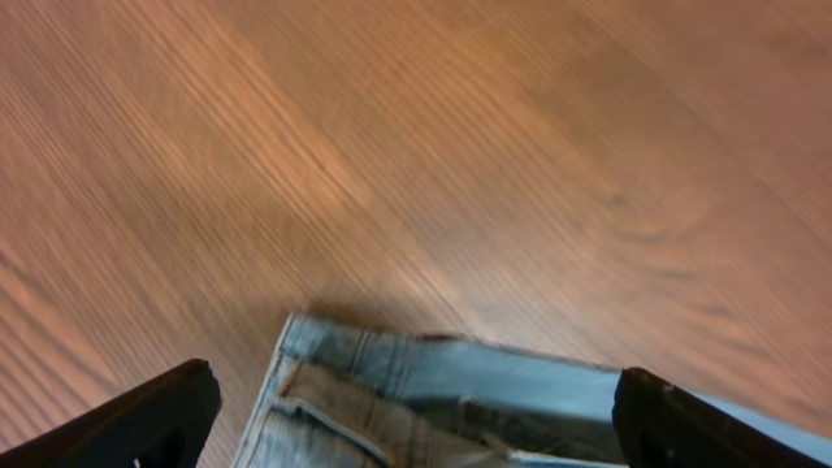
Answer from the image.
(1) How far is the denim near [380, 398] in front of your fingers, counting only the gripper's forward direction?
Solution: 9.2 cm
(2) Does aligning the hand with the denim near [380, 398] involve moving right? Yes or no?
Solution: no
